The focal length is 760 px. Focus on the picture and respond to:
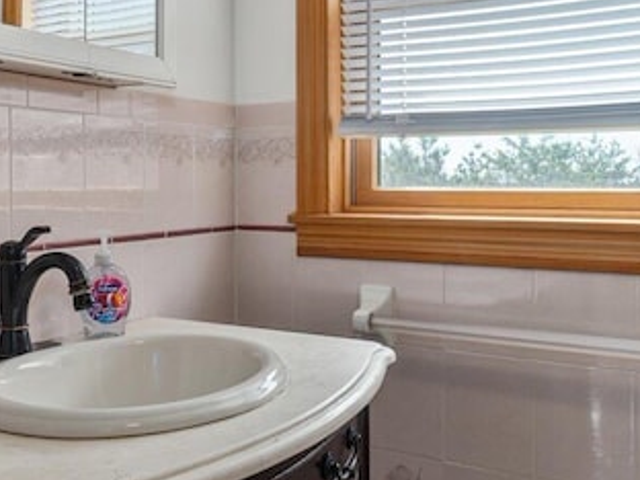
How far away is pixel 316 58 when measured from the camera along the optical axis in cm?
173

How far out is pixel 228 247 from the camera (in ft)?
6.13

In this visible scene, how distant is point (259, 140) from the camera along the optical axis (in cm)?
183

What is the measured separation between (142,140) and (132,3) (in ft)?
0.94

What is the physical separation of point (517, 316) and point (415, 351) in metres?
0.24

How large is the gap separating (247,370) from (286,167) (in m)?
0.68

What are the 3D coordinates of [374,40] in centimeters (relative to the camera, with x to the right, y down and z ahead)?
(12, -46, 173)

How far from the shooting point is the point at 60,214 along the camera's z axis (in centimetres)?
135

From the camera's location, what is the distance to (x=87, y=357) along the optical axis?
122 centimetres

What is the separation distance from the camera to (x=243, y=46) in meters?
1.83

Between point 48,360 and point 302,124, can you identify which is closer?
point 48,360

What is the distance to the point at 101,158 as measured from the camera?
1437mm

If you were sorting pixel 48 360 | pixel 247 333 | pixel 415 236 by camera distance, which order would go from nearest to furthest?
pixel 48 360, pixel 247 333, pixel 415 236

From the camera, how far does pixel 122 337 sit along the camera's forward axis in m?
1.31

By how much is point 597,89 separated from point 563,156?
0.16 m

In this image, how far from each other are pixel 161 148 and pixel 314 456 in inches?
31.7

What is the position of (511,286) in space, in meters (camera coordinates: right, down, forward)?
(0.38, 0.09, 1.59)

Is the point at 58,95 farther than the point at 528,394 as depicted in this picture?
No

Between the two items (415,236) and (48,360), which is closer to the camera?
(48,360)

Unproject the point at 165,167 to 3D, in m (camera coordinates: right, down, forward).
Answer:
(-0.34, -0.16, 1.62)

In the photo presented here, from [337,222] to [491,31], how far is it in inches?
20.6

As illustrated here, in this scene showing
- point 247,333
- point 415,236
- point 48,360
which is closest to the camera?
point 48,360

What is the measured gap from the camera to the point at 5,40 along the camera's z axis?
1.10 metres
